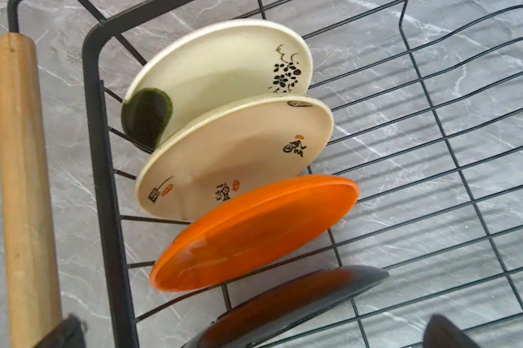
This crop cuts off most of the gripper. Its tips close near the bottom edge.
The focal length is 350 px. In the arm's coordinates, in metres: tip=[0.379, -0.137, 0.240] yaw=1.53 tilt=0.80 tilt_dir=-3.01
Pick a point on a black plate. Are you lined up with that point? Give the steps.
Black plate: pixel (306, 296)
Spot straight below the gripper: (279, 305)
Gap right in the image ≈ 0.014 m
Gap up in the image ≈ 0.004 m
Image right, in the arm's axes = (cos(yaw), sin(yaw)) = (cos(1.53), sin(1.53)) = (0.041, 0.999)
Image up, in the arm's axes = (-sin(yaw), cos(yaw)) = (-0.999, 0.041)
Move = gap right · image right + gap up · image up = 0.014 · (0.041, 0.999) + 0.004 · (-0.999, 0.041) = (-0.003, 0.014) m
New position = tip + move = (0.379, -0.137) + (-0.003, 0.014) = (0.376, -0.123) m
Distance to move = √((-0.003)² + 0.014²) = 0.014 m
Lined up (within 0.02 m)? 0.014 < 0.02, so yes
